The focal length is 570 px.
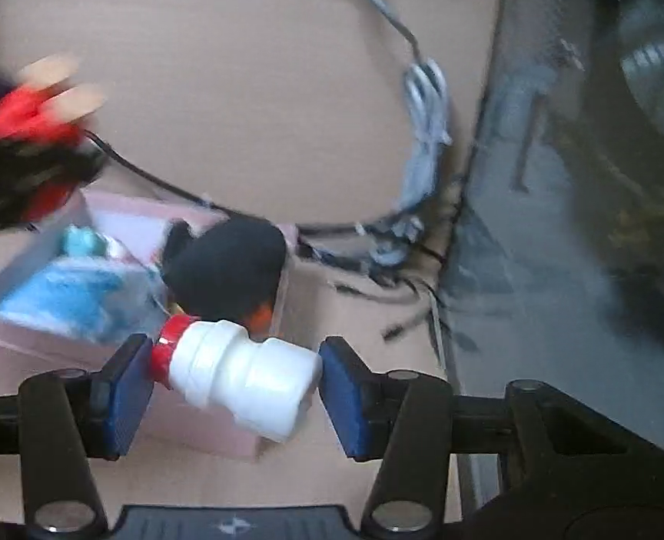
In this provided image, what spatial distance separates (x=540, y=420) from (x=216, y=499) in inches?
10.17

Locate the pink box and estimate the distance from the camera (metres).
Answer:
(41,341), 0.298 metres

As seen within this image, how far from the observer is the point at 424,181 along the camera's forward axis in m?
0.489

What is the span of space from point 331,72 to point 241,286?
0.209 metres

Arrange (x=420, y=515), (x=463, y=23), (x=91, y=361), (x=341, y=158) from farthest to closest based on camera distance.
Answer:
(x=341, y=158), (x=463, y=23), (x=91, y=361), (x=420, y=515)

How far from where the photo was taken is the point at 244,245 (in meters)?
0.384

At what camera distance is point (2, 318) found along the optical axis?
29.6 cm

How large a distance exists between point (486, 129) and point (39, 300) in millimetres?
324

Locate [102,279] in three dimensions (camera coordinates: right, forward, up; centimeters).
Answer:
(-14.7, 35.2, -0.8)

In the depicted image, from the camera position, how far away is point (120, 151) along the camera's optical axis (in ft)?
1.690

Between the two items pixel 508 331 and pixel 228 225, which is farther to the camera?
pixel 228 225

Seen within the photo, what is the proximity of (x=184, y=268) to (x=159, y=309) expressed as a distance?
3.7cm

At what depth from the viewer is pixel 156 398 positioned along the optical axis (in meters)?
0.310

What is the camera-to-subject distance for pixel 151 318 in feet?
1.267

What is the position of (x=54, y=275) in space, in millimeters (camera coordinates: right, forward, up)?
(-182, 353, -6)

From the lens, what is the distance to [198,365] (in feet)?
0.433

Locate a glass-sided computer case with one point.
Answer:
(648, 153)

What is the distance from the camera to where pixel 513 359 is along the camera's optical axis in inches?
11.61

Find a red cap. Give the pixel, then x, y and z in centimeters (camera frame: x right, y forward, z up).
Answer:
(168, 348), at (-3.9, 13.6, -1.9)

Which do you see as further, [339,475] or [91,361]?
[339,475]
